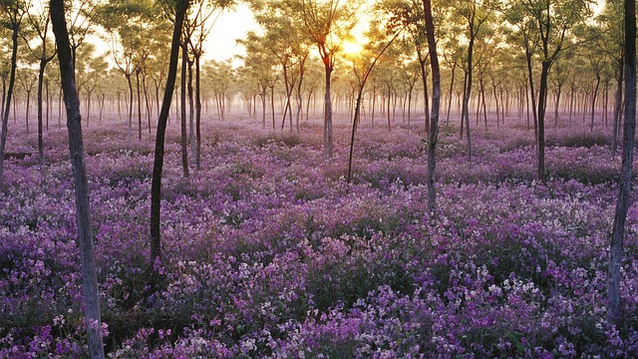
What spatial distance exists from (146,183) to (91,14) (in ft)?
29.8

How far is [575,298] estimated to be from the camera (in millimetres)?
5992

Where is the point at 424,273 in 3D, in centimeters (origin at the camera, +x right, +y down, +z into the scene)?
(171, 153, 680)

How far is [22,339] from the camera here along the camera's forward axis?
5.68 m

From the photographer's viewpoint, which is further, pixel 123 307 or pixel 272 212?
pixel 272 212

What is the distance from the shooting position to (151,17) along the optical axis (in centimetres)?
1593

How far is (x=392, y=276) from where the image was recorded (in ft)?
23.8

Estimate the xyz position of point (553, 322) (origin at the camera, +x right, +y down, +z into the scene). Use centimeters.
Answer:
(292, 178, 521)

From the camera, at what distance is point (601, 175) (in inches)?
661

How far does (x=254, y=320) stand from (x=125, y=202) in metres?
8.86

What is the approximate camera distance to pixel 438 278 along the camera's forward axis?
23.9 feet

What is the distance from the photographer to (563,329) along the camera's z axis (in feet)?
17.3

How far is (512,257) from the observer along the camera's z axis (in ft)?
24.8

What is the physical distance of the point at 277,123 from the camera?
203 feet

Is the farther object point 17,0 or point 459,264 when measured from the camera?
point 17,0

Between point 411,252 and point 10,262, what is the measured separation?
797 centimetres

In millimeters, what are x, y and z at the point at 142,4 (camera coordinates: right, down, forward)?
(-6929, -6851, 16406)

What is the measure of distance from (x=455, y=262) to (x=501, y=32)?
2099 centimetres

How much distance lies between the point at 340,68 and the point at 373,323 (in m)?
50.6

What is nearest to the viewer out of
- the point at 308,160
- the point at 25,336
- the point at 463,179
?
the point at 25,336

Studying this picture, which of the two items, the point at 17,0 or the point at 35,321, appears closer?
the point at 35,321

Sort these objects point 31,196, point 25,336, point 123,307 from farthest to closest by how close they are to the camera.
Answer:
point 31,196 → point 123,307 → point 25,336

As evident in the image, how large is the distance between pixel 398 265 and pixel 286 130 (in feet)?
109
